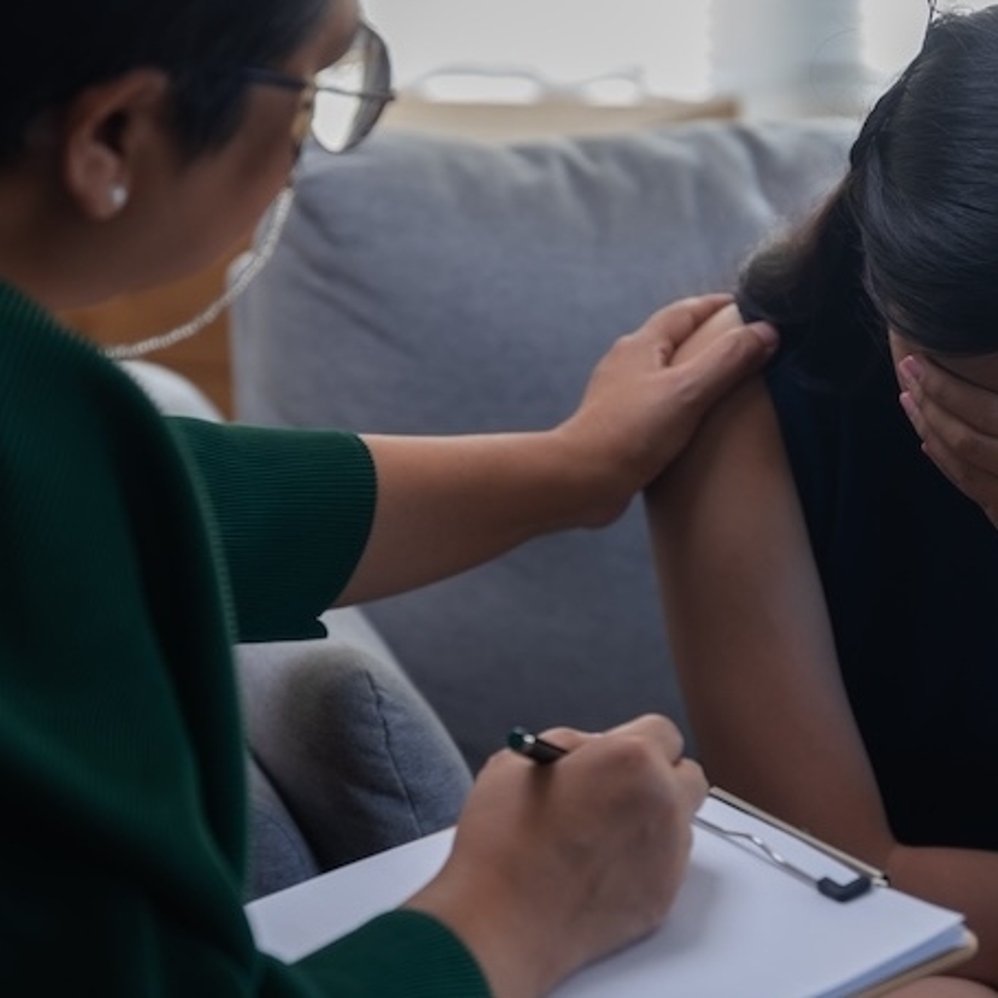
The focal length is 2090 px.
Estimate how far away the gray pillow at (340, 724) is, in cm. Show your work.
Edge pixels: (327, 614), (414, 839)
True size ≈ 14.2 cm
Size in pixels = √((414 - 327)² + (839 - 614)²) = 241 px
Distance from the camera = focal length × true size / size in pixels = 2090 × 14.2 / 241 = 123.1 cm
